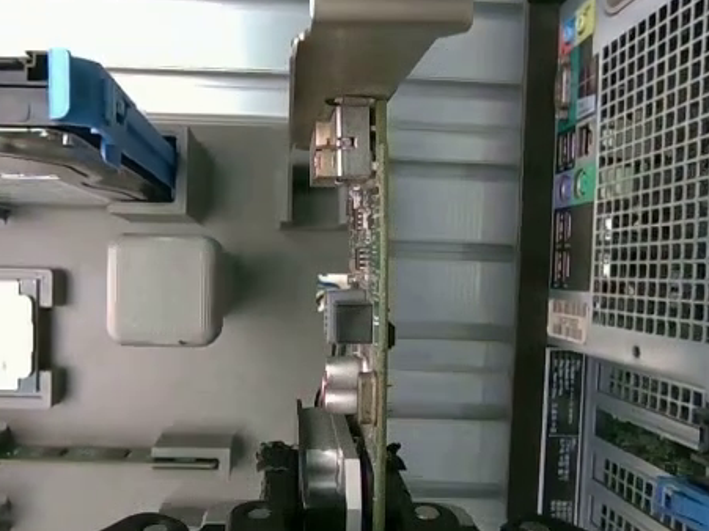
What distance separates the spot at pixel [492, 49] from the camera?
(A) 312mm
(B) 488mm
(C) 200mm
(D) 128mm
A
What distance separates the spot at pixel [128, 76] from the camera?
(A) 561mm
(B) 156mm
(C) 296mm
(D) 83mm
C
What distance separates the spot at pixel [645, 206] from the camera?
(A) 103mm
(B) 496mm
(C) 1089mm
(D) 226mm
D
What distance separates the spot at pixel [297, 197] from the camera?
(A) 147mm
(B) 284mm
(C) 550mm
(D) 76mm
B
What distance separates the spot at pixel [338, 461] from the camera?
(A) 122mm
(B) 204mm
A
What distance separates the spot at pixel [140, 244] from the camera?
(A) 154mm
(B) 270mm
A
